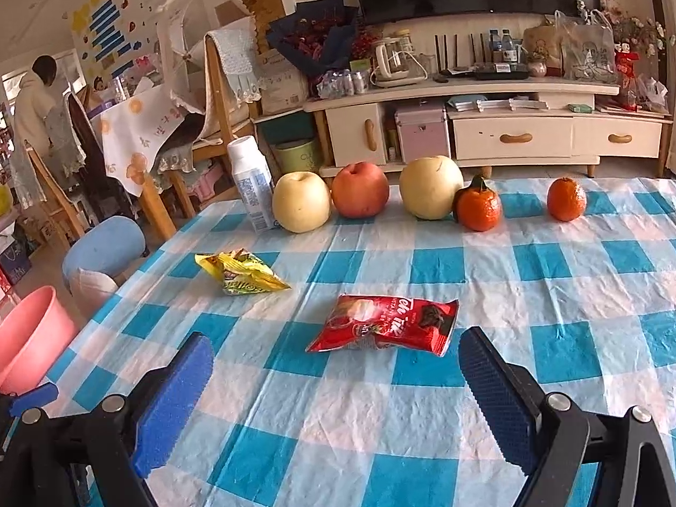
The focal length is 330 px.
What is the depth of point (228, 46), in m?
1.191
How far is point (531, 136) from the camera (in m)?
1.158
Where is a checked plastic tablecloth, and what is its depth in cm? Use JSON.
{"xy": [582, 376], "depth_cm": 17.8}
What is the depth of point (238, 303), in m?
0.349
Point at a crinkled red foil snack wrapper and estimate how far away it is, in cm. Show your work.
Pixel: (383, 325)
Opposite edges: (324, 323), (453, 327)
Apparent span = √((453 - 324)² + (327 - 323)²) = 129 px
True span ≈ 10.4 cm
Distance from the camera = focal length × true span / apparent span = 330 × 10.4 / 129 = 26.6 cm
